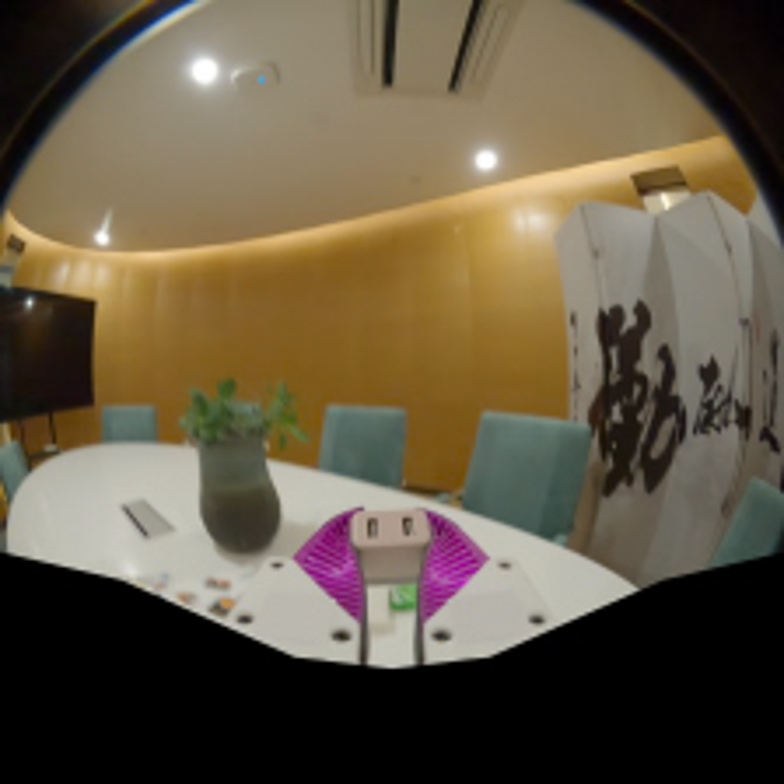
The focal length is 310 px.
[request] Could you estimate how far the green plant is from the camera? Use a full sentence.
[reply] Seen from the camera, the green plant lies at a depth of 539mm.
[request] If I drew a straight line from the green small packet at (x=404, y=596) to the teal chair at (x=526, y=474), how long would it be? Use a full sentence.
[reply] The vector from the green small packet at (x=404, y=596) to the teal chair at (x=526, y=474) has a length of 740mm.
